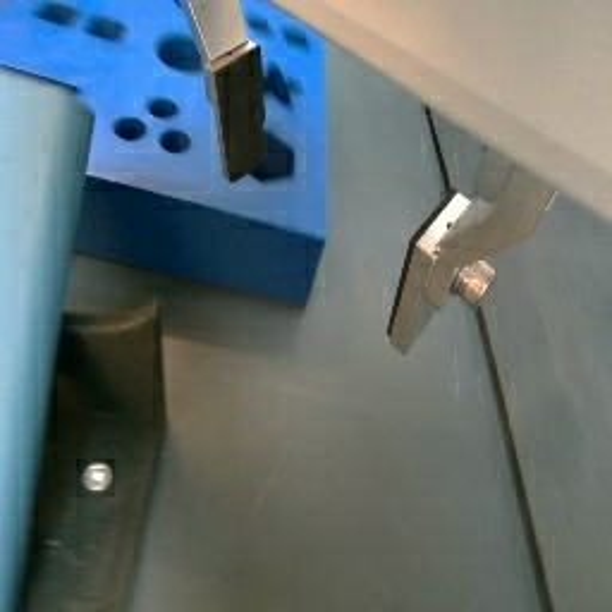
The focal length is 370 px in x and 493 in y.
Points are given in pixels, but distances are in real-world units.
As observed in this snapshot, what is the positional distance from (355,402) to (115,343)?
0.453ft

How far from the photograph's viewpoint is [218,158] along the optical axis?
0.23 meters

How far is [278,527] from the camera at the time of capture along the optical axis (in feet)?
0.60

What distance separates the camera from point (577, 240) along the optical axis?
0.26 meters

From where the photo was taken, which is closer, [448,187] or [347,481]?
[347,481]

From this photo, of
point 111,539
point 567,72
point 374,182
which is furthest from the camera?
point 374,182

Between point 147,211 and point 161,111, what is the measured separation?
0.220ft

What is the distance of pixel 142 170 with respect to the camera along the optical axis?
0.20 meters

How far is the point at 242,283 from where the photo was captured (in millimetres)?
239

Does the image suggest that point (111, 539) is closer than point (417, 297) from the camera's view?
No

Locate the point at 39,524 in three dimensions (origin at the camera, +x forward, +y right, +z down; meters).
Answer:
(0.155, -0.109, 0.069)

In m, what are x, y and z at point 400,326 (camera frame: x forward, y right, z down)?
(0.124, 0.034, 0.005)

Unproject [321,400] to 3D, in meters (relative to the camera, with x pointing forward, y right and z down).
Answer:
(0.222, 0.013, 0.042)

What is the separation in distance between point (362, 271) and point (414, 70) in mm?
209

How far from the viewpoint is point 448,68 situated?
0.07 m

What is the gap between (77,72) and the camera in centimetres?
23.2

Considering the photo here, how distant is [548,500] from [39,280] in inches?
10.22

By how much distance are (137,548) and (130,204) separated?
0.429ft

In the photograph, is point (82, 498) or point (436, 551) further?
point (436, 551)

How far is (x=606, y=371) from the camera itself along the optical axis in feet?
0.71

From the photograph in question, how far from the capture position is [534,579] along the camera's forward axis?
20.2cm

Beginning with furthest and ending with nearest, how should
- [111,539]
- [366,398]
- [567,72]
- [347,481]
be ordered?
[366,398], [347,481], [111,539], [567,72]

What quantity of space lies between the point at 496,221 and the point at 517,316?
204 millimetres
